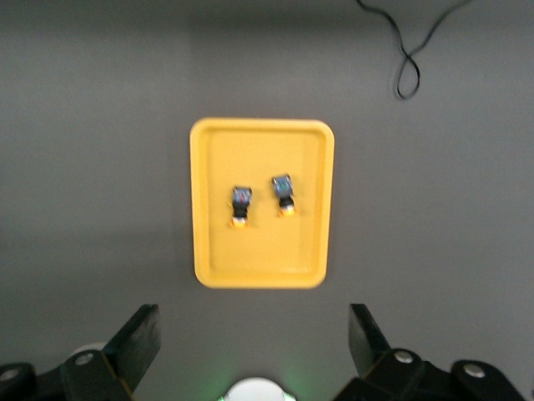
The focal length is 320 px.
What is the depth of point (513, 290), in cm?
71.5
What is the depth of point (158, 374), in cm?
74.3
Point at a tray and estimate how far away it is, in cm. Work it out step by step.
Position in the image: (279, 252)
Edges: (261, 119), (261, 287)
Size in pixels = 287 - 119 = 168 px
Physical size: about 33.6 cm
Distance = focal length * physical size / size in pixels = 320 * 33.6 / 168 = 64.0 cm
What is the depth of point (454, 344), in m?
0.744
